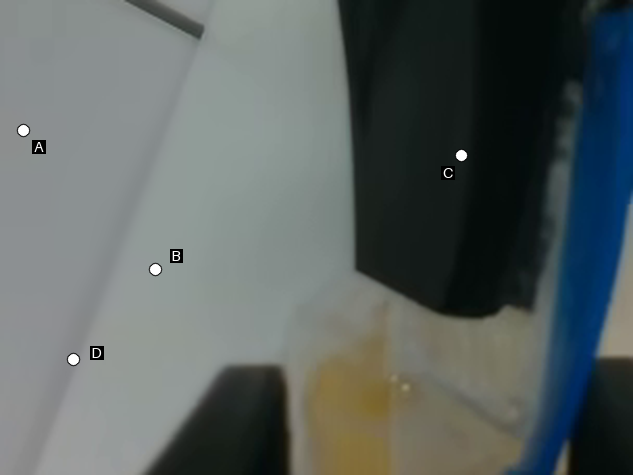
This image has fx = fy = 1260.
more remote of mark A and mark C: Mark A.
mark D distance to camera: 57 cm.
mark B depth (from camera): 55 cm.
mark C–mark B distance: 43 cm.
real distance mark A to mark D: 10 cm.
